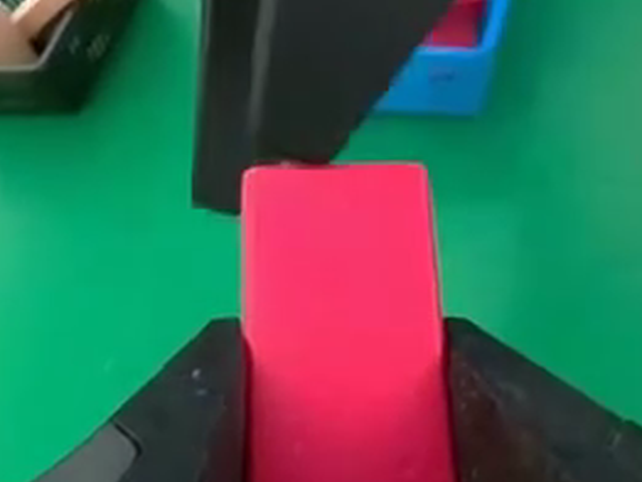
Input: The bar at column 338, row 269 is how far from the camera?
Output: 10.6 cm
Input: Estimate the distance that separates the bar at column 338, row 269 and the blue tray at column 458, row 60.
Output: 26.6 cm
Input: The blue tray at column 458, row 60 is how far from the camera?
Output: 35.2 cm
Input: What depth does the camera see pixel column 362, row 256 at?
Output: 10.7 cm
